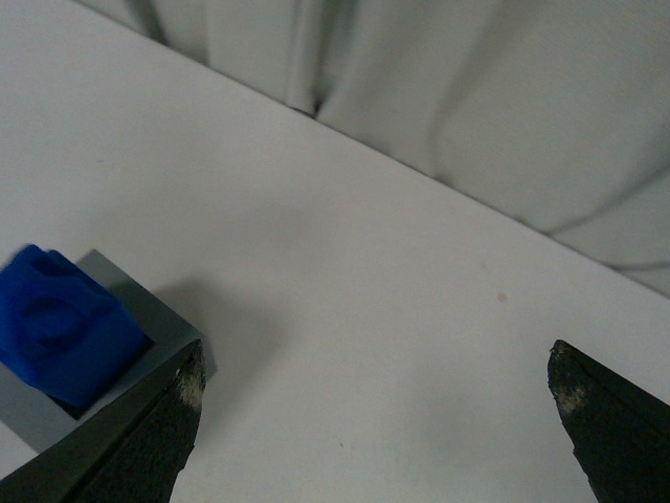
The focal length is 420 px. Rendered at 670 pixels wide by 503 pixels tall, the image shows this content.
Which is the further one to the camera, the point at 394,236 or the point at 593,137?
the point at 394,236

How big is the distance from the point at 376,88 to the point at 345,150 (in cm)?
7.8

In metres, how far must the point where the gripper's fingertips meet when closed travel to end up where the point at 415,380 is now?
0.235

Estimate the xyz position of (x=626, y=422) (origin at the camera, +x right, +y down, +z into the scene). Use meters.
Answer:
(0.053, 0.031, 0.076)

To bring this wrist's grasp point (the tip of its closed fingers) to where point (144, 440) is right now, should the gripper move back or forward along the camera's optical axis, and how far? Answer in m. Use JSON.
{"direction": "back", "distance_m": 0.028}

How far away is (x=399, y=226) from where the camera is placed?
1.283 ft

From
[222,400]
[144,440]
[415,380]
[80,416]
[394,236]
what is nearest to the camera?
[144,440]

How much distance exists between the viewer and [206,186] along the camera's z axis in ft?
1.245

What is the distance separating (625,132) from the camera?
0.295 metres

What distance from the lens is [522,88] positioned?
1.007 feet

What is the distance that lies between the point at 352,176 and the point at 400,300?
5.40 inches

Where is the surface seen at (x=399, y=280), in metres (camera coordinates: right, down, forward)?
(0.055, 0.020, 0.361)

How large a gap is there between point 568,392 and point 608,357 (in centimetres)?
32.7

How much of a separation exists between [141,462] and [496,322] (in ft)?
1.089

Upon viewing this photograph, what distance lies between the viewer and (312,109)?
44.3 centimetres

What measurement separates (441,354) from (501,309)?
7.5 centimetres

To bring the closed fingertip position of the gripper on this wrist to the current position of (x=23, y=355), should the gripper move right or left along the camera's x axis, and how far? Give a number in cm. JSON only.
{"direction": "left", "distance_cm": 12.4}

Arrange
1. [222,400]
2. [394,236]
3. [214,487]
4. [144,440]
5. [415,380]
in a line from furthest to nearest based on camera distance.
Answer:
1. [394,236]
2. [415,380]
3. [222,400]
4. [214,487]
5. [144,440]

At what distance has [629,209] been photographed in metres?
0.336

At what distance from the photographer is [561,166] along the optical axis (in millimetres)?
344

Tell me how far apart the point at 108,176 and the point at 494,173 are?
1.147 ft

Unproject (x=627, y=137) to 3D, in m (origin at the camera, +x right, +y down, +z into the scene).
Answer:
(0.210, -0.086, 0.297)

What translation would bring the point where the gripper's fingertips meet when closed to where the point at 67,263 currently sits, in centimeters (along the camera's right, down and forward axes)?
(-12.2, -2.0, 7.6)

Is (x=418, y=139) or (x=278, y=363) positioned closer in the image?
(x=278, y=363)

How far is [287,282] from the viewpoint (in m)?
0.343

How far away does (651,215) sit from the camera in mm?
333

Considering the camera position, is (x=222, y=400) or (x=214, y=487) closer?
(x=214, y=487)
